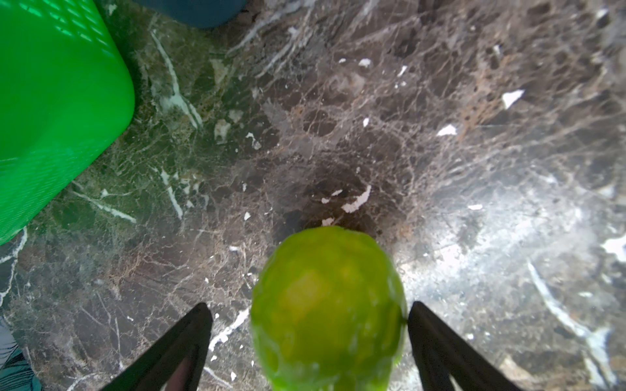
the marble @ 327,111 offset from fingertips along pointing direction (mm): 72
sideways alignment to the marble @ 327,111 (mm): right 11
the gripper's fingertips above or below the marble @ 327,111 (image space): below
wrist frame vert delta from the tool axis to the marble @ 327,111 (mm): up 68
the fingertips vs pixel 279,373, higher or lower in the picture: higher
